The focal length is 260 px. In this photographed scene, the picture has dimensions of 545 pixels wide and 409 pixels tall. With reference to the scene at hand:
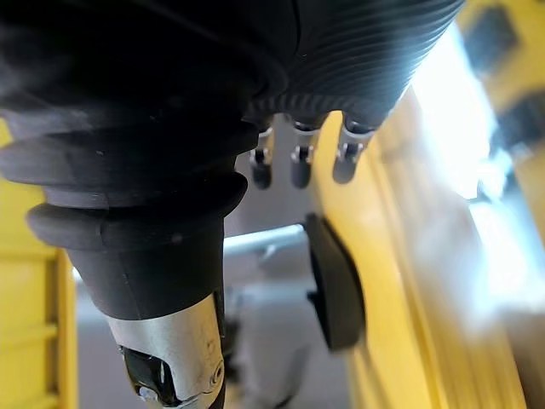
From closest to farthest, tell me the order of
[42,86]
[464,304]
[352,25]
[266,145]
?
1. [42,86]
2. [352,25]
3. [266,145]
4. [464,304]

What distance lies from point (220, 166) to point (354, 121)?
0.088 meters

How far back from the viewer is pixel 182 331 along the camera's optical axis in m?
0.080

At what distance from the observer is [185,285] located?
7.4 cm

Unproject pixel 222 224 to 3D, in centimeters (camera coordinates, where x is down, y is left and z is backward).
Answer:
(0.3, 1.3, -7.6)

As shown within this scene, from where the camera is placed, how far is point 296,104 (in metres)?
0.101

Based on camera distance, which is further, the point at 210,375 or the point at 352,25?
the point at 210,375

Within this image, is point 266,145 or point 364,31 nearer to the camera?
point 364,31

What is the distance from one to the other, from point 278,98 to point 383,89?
39 mm

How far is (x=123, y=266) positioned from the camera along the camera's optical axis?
64 millimetres

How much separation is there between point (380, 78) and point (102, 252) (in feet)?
0.324

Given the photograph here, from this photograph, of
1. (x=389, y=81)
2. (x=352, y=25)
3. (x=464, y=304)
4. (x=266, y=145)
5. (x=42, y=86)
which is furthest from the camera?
(x=464, y=304)

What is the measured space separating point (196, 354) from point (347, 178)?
0.156 m

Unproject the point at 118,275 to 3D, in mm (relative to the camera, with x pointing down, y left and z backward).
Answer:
(15, 38, -65)

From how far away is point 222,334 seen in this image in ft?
0.322

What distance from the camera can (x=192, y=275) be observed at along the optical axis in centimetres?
7.4

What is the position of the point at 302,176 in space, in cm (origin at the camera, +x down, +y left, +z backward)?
(-2.9, -2.8, -19.7)

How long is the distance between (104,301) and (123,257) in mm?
19

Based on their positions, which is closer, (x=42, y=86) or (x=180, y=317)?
(x=42, y=86)

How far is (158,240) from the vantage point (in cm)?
6.0

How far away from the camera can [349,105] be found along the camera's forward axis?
10.4 centimetres

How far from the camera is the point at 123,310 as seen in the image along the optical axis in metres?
0.072
